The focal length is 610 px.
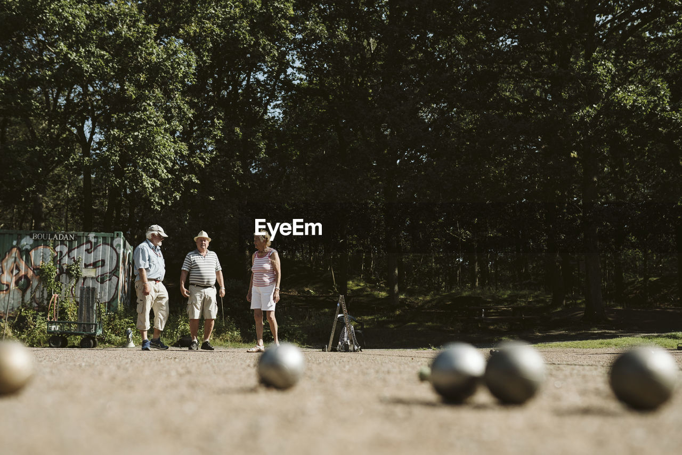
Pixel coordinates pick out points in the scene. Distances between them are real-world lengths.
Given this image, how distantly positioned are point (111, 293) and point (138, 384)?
39.4 ft

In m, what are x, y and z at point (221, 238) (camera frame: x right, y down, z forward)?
(-4.83, 0.46, 24.73)

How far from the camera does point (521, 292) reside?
120 ft

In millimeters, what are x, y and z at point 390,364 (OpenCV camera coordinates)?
(730, 2003, 8969)

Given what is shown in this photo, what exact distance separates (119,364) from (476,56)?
61.0 ft

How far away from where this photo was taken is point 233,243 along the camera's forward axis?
25672 mm

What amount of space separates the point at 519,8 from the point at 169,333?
55.1ft

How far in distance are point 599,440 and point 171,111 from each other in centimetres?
1899

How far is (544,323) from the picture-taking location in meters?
24.7

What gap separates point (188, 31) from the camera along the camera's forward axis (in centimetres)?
2180

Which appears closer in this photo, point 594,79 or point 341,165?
point 594,79

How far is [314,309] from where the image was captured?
26844 millimetres

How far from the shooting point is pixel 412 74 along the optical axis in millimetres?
24531

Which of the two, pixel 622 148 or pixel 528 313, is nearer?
pixel 622 148

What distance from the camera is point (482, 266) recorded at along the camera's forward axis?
40.0 metres

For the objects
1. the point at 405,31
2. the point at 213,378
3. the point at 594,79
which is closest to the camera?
the point at 213,378

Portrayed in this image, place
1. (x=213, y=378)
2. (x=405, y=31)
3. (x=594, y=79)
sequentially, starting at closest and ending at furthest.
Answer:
(x=213, y=378)
(x=594, y=79)
(x=405, y=31)

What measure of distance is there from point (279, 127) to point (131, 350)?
16589 mm

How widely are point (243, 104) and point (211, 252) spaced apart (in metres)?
16.0

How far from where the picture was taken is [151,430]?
390 centimetres

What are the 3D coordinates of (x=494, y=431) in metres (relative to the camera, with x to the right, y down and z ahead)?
(0.99, 1.32, 3.97)

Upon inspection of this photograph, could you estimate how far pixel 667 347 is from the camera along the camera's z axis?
49.8 ft

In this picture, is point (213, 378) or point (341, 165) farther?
point (341, 165)
